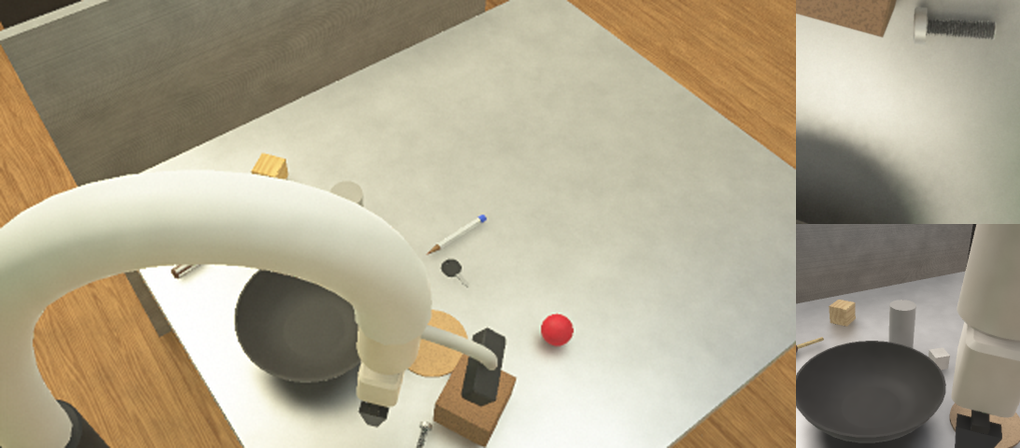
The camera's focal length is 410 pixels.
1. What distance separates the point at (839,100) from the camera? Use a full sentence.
Relative to the camera, the point at (839,100) sits at a depth of 207 millimeters.
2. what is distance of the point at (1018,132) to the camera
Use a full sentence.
The z-distance from the camera to the point at (1018,132) is 208 millimeters.
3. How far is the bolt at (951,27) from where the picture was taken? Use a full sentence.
The camera is separated from the bolt at (951,27) by 179 millimeters.
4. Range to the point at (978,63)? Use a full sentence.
Along the camera's viewing axis, the point at (978,63) is 195 millimeters out.
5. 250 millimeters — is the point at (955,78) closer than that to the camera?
yes
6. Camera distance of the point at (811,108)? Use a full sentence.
From where the picture was taken, the point at (811,108) is about 209 millimeters away.
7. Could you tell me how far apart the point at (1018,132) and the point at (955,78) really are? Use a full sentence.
From the point at (1018,132) to the point at (955,78) it is 44 millimeters.
